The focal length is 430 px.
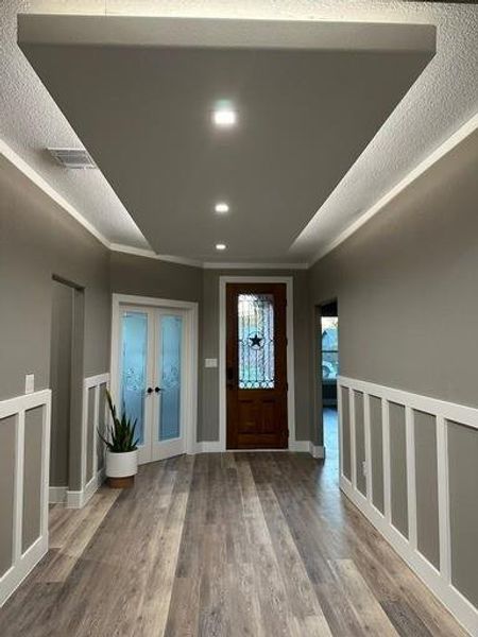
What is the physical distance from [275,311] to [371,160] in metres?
3.33

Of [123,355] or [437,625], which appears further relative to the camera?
[123,355]

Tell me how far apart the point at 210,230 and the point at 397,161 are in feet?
5.30

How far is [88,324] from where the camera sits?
4.00 metres

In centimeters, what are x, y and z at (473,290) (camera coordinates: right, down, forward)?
(115, -14, 212)

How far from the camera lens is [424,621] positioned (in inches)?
86.2

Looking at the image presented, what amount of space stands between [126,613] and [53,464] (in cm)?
198

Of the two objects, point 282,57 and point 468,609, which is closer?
point 282,57

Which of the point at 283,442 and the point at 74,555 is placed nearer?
the point at 74,555

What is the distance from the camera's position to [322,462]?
523cm

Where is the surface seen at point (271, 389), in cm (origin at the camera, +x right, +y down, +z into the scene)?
(43, 94, 574)

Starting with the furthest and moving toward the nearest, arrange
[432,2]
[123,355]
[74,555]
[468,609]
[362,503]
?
[123,355]
[362,503]
[74,555]
[468,609]
[432,2]

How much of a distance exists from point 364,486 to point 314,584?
4.08ft

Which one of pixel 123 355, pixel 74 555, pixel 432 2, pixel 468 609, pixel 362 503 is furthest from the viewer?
pixel 123 355

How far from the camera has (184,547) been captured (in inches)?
119

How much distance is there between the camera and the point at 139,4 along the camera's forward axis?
58.0 inches

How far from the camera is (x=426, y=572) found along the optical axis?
8.29ft

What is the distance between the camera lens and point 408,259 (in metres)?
2.84

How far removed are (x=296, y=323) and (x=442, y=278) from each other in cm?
344

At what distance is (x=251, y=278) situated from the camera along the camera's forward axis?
5.84 m

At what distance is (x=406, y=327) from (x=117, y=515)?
8.96ft

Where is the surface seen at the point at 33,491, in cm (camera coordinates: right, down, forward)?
(-134, 113, 281)

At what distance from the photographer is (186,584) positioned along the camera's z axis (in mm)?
2537
